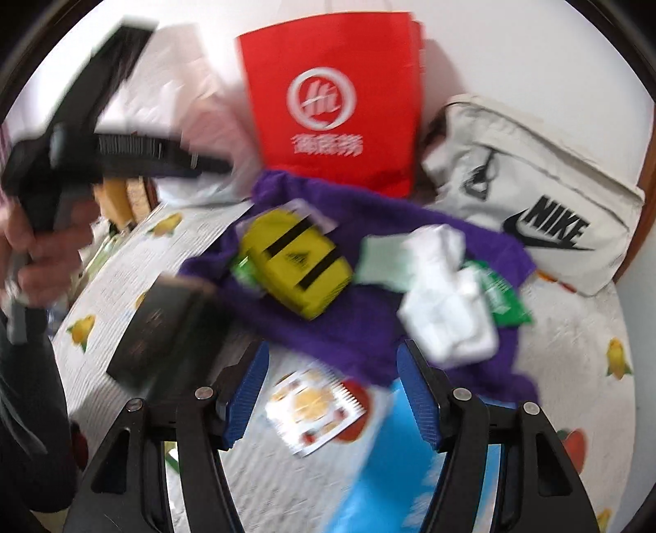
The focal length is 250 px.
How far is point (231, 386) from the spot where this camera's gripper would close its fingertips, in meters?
0.064

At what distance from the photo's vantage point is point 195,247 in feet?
1.080

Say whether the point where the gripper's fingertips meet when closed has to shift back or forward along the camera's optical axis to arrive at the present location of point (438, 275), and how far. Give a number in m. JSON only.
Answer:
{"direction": "forward", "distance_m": 0.040}

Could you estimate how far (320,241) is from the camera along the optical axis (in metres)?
0.258

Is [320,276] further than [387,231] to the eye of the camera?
No

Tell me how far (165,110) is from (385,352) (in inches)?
16.02

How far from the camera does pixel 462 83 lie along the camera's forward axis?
257 millimetres

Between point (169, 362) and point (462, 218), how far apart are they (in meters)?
0.338

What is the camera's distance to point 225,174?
168 millimetres

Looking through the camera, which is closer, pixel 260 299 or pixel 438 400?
pixel 438 400

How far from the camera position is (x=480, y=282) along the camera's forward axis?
7.61 inches

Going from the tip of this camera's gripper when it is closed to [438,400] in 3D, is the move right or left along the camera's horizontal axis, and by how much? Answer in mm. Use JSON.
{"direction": "right", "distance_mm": 33}

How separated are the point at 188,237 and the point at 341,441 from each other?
350mm

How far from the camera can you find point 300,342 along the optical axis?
0.194 meters

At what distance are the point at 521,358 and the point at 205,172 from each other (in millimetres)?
317

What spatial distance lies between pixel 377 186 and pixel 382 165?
0.107 ft

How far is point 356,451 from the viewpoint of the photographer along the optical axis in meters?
0.162

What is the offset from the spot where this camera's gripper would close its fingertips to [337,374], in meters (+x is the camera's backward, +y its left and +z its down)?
(-0.074, -0.003, 0.044)

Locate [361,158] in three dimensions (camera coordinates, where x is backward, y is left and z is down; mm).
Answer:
(-301, -36, -156)

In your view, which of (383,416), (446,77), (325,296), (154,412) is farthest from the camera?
(446,77)

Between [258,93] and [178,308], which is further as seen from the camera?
[258,93]

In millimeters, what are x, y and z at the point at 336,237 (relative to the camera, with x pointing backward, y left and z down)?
(-304, -4, -50)

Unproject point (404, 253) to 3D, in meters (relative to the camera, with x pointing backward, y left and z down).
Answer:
(-0.254, -0.074, -0.026)

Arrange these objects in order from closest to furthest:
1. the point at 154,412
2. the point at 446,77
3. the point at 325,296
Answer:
the point at 154,412 → the point at 325,296 → the point at 446,77

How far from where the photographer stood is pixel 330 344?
186mm

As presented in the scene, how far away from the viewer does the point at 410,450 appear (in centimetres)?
11.4

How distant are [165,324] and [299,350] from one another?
4.63 inches
